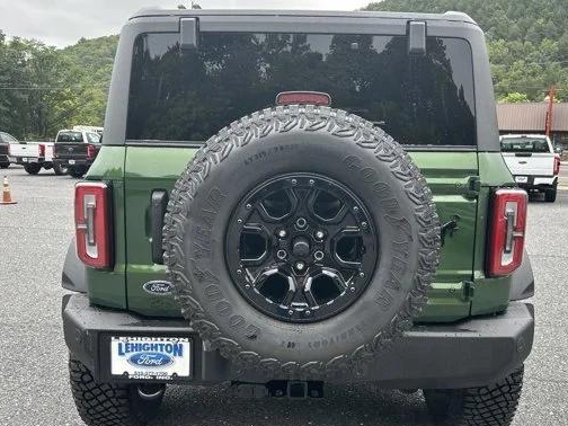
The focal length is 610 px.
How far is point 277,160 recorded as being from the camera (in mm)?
2227

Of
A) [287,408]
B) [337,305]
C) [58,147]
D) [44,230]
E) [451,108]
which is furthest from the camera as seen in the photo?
[58,147]

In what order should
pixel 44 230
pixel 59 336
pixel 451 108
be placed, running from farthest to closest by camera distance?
pixel 44 230, pixel 59 336, pixel 451 108

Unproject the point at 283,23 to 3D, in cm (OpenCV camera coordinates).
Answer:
(0, -83, 270)

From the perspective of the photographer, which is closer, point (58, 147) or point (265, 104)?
point (265, 104)

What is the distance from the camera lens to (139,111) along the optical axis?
270cm

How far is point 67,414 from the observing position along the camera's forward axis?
3.29 meters

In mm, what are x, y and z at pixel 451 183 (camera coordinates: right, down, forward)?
(711, -127, 2571)

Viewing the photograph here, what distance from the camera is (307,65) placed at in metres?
2.75

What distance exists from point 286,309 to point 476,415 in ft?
4.16

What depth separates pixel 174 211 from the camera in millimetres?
2275

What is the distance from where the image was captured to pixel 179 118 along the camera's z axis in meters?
2.73

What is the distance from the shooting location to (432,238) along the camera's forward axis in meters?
2.25

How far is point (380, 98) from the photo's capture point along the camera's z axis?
275cm

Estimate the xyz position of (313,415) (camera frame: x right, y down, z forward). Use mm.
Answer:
(163, 1106, 3273)

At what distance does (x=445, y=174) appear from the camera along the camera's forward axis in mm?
2575

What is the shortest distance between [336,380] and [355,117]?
104cm

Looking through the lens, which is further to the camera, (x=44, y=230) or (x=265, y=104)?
(x=44, y=230)

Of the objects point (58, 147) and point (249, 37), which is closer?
point (249, 37)

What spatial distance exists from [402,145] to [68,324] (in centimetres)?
167

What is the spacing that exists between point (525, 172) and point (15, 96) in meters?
57.3

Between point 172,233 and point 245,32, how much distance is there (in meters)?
1.02

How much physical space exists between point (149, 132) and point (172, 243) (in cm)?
66
